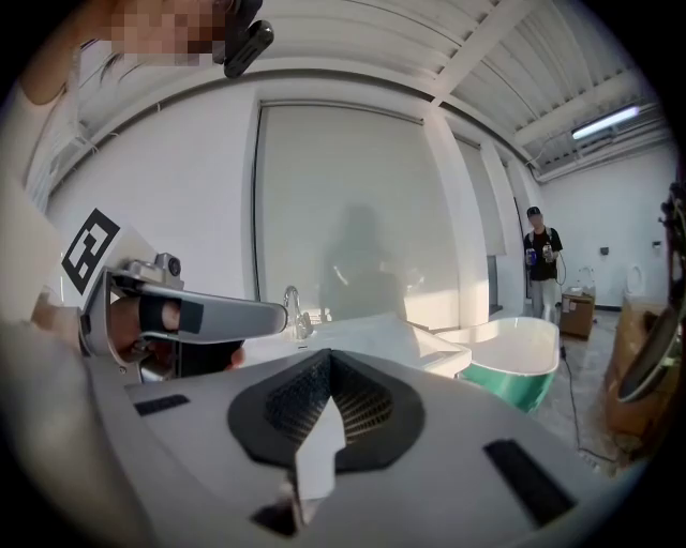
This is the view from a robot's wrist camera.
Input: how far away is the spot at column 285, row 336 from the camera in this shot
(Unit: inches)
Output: It's about 27.2 inches away.
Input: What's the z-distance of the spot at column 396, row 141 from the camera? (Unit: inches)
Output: About 42.4 inches from the camera.
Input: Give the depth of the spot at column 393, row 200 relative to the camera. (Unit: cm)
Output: The depth is 104.1 centimeters.
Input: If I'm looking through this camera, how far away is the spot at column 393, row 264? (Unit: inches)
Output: 40.3 inches.
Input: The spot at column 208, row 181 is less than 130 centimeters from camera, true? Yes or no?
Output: Yes.
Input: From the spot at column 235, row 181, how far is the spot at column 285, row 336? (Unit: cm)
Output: Best guess: 83.4 centimeters.
